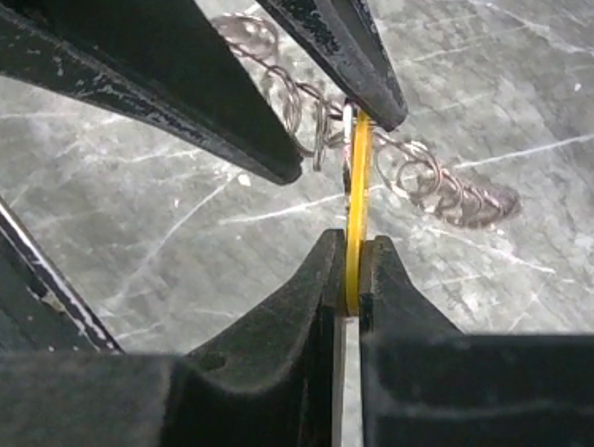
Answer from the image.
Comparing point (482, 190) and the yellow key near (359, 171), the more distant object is point (482, 190).
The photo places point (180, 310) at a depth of 43.4 cm.
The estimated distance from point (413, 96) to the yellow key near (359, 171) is 27.5 cm.
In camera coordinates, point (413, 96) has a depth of 39.3 cm.
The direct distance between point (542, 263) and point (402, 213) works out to 10.1 cm.
